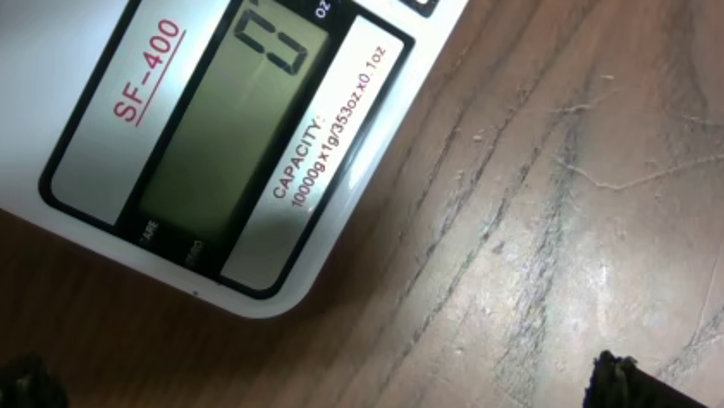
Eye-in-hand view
Question: Tell me the end-effector-frame translation to the scale at 155,90. (in inches)
Answer: 1.4 in left / 1.6 in up / 1.7 in forward

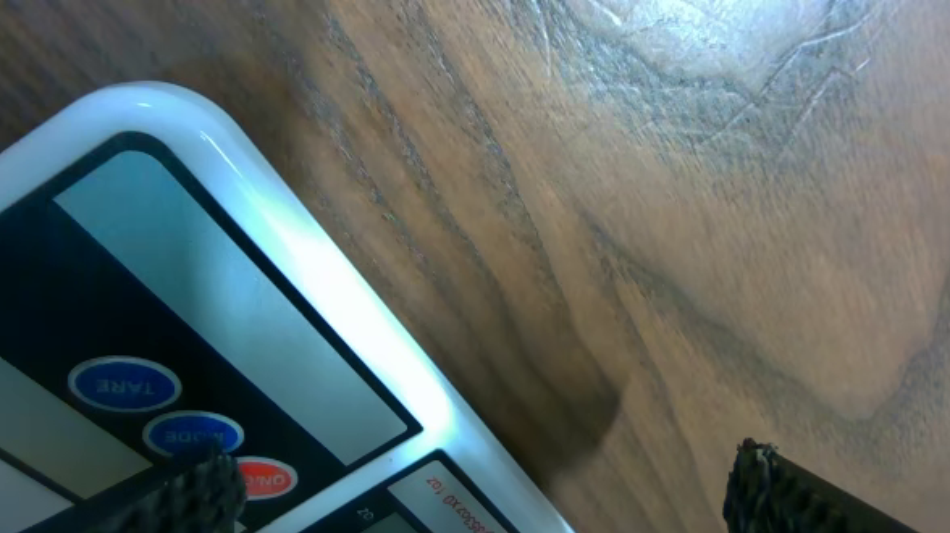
Question: Tell me the end-effector-frame translation to the white rectangular digital scale at 181,323. (in inches)
Answer: 1.8 in left / 1.2 in up / 0.0 in forward

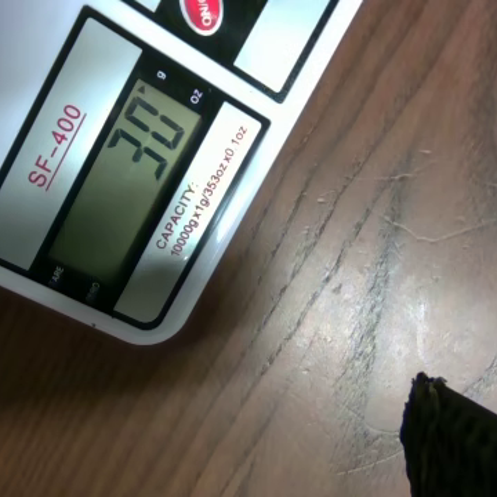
Question: Tell me the end-effector-frame translation to the scale at 62,160. (in inches)
Answer: 1.4 in left / 1.6 in up / 1.7 in forward

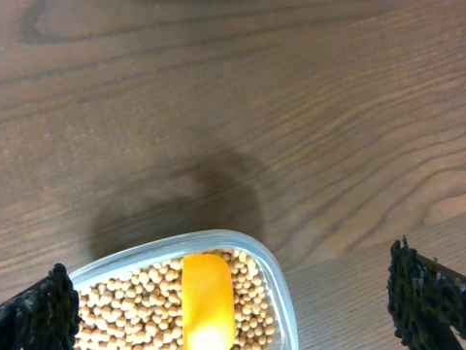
Question: Tell me the end-effector-frame translation to the yellow plastic scoop at 209,330. (in inches)
Answer: 0.3 in left / 3.4 in down / 2.2 in forward

